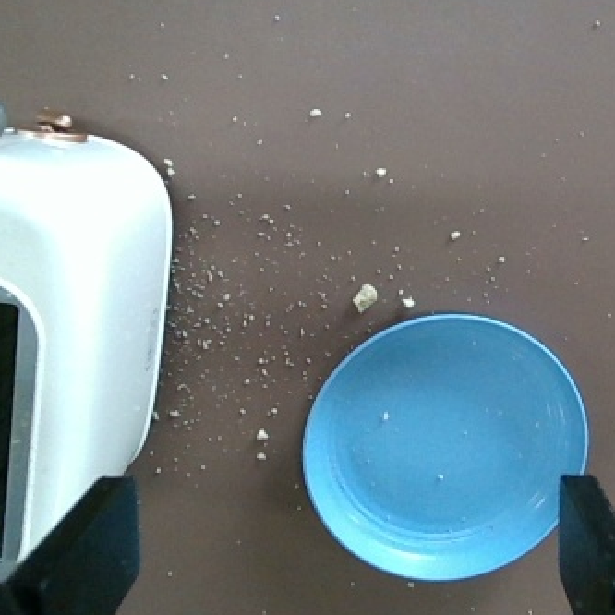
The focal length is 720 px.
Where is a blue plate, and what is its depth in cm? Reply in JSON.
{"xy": [446, 434], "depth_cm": 50.8}
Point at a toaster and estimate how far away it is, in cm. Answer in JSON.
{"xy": [26, 239], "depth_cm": 30.5}
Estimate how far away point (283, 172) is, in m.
0.471
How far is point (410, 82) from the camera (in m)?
0.469
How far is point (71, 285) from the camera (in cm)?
31.3
